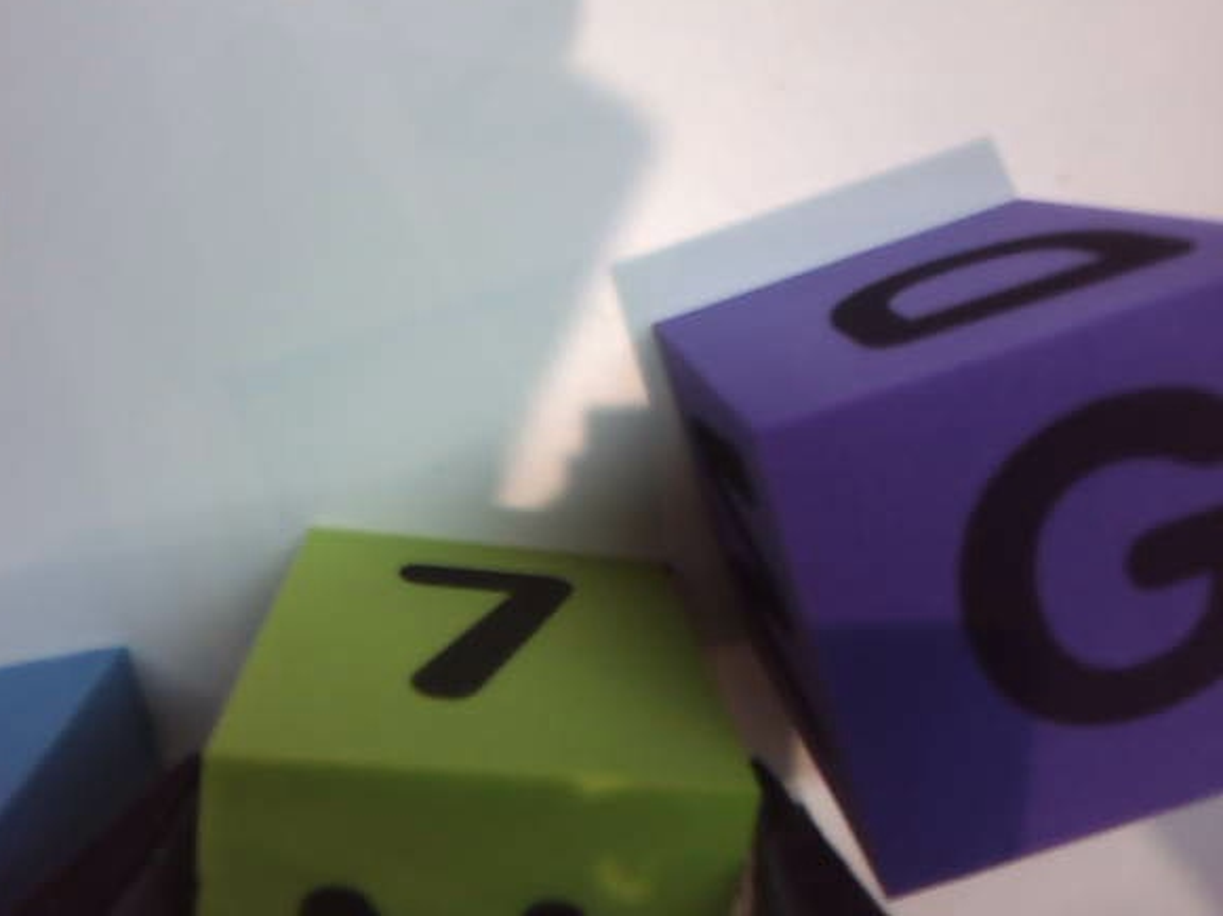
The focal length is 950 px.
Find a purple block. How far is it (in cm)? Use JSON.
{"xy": [958, 426], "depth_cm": 8.0}
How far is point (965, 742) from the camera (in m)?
0.09
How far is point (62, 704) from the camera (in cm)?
11.9
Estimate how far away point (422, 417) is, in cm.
12.8
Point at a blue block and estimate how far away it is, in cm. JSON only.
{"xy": [9, 763], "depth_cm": 10.7}
